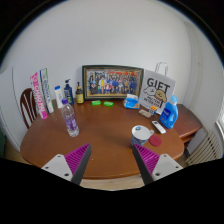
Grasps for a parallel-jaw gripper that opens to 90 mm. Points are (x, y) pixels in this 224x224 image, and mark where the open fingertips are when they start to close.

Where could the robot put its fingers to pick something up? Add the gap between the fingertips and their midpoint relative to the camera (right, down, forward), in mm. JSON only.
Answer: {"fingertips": [[59, 106], [71, 104]], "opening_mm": 65, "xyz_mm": [-219, -29, 362]}

